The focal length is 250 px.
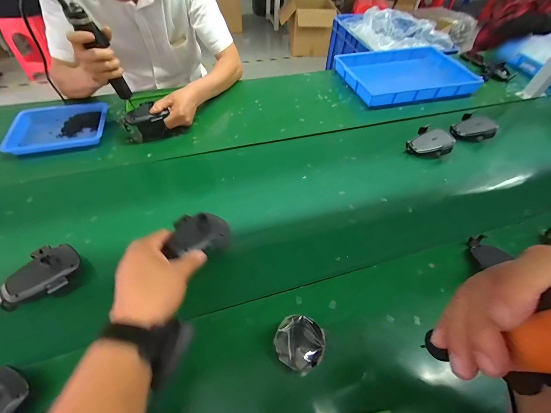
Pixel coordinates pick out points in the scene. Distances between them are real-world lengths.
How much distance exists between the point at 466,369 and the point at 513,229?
1.738 feet

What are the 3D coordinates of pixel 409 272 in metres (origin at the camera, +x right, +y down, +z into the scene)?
(0.239, 0.117, 0.440)

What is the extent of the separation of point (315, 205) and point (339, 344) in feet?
0.934

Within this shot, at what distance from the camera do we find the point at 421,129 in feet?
2.207

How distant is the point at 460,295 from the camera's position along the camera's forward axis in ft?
0.563

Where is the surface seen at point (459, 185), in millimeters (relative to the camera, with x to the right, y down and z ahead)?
(683, -80, 919)

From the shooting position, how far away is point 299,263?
57.4 centimetres

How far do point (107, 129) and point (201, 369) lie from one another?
688mm

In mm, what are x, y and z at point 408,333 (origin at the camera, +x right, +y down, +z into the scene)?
(203, 193, 378)

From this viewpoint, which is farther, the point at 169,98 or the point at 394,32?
the point at 394,32

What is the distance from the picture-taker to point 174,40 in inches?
32.00

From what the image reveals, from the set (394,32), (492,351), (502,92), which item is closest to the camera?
(492,351)

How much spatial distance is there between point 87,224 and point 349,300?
521mm

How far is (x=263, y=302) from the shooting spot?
1.312ft

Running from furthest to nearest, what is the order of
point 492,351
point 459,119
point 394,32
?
point 394,32
point 459,119
point 492,351

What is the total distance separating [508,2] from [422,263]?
4.776 ft

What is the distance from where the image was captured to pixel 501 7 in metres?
1.158

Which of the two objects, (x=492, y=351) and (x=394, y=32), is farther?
(x=394, y=32)

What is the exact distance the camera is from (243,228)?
1.935ft

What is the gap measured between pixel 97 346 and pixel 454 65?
3.947ft

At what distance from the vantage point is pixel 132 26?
30.20 inches

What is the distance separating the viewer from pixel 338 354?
1.230ft

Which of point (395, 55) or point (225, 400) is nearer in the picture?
point (225, 400)
